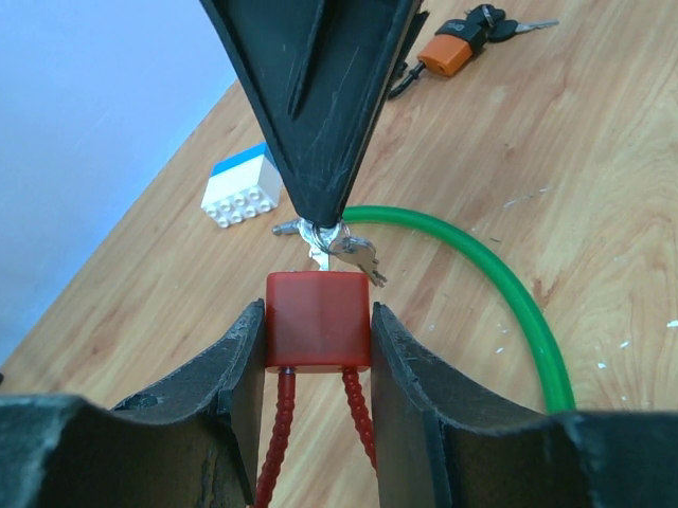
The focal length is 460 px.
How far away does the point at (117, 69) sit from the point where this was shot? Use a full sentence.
From where the picture was taken, the point at (117, 69) is about 54.6 cm away.

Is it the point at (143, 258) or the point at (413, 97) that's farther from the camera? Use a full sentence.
Between the point at (413, 97) and the point at (143, 258), the one that lies farther from the camera is the point at (143, 258).

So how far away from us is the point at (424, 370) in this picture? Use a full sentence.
The z-distance from the camera to the point at (424, 370) is 9.1 cm.

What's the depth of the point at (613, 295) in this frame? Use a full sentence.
Relative to the camera, the point at (613, 295) sits at a depth of 22.2 cm.

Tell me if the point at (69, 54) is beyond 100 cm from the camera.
no

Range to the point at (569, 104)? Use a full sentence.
The point at (569, 104) has a depth from the camera of 30.7 cm.

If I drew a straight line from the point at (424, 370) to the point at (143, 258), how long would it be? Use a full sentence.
The direct distance between the point at (424, 370) and the point at (143, 258) works out to 44.5 cm.

